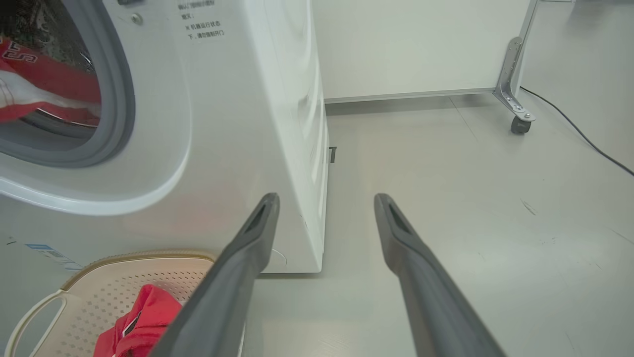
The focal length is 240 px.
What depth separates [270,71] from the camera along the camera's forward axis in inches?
8.09

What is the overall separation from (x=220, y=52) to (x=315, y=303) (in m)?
0.369

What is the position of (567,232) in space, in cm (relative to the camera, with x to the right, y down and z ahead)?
(46.1, 6.5, 42.6)

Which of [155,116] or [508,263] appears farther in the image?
[508,263]

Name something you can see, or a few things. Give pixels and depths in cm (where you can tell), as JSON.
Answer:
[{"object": "washing machine", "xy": [223, 123], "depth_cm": 21.9}, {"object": "castor", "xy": [520, 126], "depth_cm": 62.9}, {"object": "black cable", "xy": [585, 138]}]

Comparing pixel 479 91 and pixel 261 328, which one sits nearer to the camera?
pixel 261 328

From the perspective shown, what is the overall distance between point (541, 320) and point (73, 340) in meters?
0.667

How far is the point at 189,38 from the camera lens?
6.78 inches

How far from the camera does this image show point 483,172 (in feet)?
1.856

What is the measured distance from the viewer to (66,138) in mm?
300

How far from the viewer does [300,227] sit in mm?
325

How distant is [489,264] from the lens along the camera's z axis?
408 mm

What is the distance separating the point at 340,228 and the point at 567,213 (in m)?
0.444

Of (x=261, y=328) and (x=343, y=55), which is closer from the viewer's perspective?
(x=261, y=328)

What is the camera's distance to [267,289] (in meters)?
0.436

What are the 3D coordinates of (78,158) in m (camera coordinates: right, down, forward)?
(-0.274, -0.045, 0.274)

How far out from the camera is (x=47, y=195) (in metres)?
0.320

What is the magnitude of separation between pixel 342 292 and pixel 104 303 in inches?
14.99
